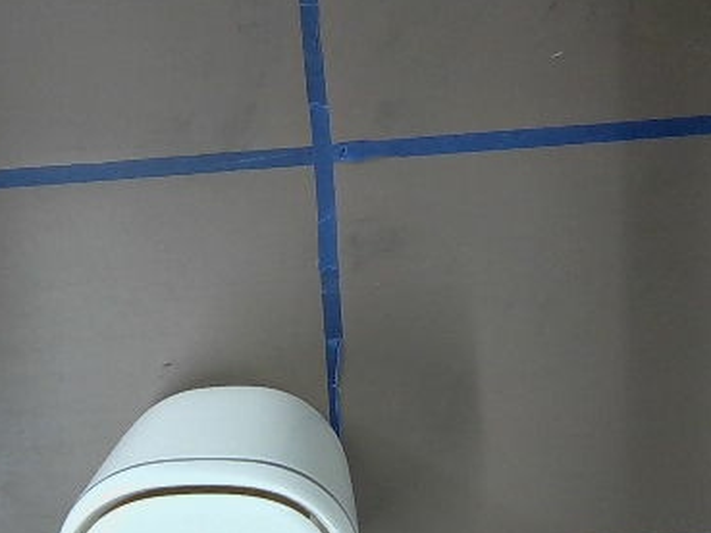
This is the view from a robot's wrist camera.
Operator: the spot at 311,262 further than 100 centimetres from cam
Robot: no
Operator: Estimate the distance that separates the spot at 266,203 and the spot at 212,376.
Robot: Close to 10.1 centimetres.
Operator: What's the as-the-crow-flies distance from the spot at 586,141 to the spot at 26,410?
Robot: Around 33.8 centimetres.
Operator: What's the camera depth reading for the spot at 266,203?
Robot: I'd estimate 47.1 centimetres.
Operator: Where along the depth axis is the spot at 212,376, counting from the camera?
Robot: It's 48.9 centimetres away.
